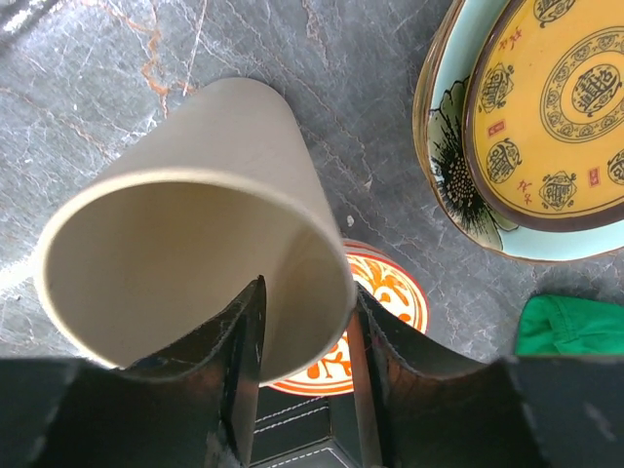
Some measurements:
- Next: pixel 43,261 or pixel 215,38, which is closer to the camera?
= pixel 43,261
- Could you estimate how far pixel 129,52 is from the camera? Report lengths in inches. Digits only.
= 7.3
- Find the distance between pixel 383,417 and the camera. Report lengths in inches. Digits only.
= 2.9
- From pixel 43,261, how far is pixel 215,38? Report lengths in inches. Digits only.
= 5.7
- Looking at this photo, would you say pixel 443,288 is nearer to the camera than pixel 523,140?
= nope
- I'd like to know the distance between pixel 443,288 and pixel 523,140. Report lengths in inches. Digits only.
= 4.9
- Quick one: depth of pixel 305,28? Report lengths in inches. Digits only.
= 7.4
- Distance between pixel 383,417 and pixel 129,52 please
Report lengths in inches. Digits only.
= 7.8
